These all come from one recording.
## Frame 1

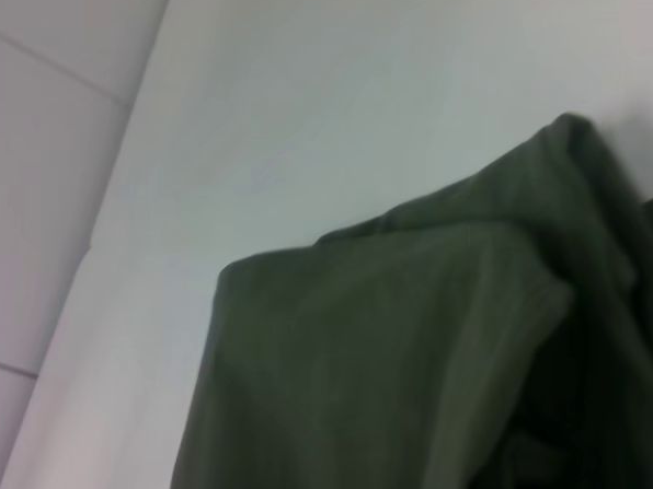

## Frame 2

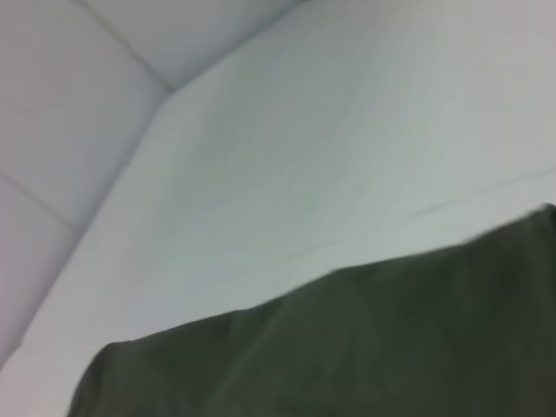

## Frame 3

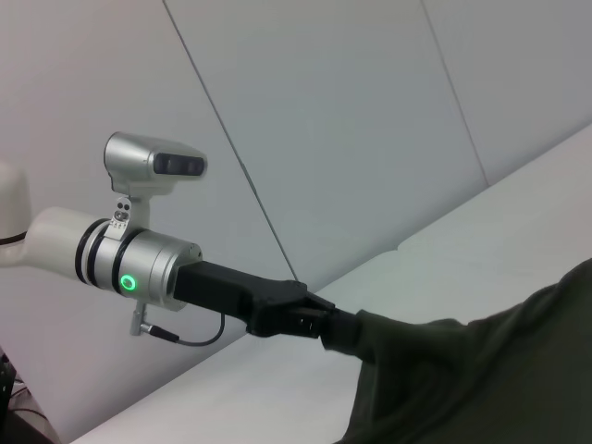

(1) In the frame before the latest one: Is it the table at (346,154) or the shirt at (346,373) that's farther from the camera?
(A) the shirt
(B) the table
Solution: (B) the table
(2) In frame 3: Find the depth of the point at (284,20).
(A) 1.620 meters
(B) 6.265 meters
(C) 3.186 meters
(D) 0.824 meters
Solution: (D) 0.824 meters
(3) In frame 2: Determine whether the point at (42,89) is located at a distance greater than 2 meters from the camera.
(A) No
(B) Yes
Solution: (A) No
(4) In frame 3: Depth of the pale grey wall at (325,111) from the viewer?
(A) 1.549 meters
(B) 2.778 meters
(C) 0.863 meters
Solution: (C) 0.863 meters
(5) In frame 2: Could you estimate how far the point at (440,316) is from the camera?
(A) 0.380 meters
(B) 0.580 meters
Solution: (A) 0.380 meters
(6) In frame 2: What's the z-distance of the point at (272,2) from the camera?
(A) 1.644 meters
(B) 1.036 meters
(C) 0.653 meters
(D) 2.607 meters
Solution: (B) 1.036 meters
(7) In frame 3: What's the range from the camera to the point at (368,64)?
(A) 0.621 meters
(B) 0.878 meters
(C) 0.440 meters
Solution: (B) 0.878 meters
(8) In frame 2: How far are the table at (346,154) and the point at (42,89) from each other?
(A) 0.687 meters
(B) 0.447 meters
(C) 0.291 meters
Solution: (A) 0.687 meters
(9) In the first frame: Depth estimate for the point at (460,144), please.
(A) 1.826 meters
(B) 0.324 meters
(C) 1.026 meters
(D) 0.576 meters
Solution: (B) 0.324 meters
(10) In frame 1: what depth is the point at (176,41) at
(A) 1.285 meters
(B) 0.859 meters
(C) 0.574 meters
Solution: (B) 0.859 meters
